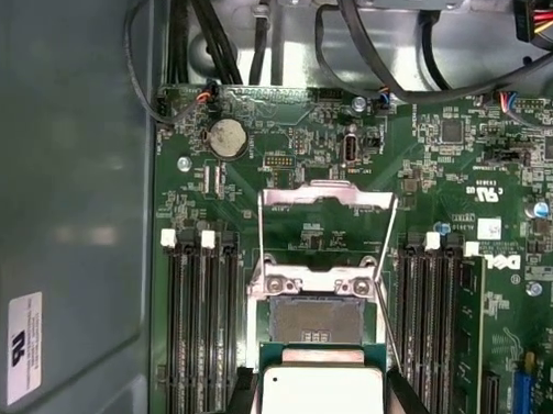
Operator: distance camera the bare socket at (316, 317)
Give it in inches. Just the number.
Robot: 9.1
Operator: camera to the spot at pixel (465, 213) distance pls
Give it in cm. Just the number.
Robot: 23.6
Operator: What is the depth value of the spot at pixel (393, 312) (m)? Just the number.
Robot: 0.231
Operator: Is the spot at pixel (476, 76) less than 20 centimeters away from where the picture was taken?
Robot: No.
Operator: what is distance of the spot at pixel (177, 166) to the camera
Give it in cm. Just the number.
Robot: 24.2
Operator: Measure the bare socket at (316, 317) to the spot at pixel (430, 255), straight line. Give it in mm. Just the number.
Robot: 69
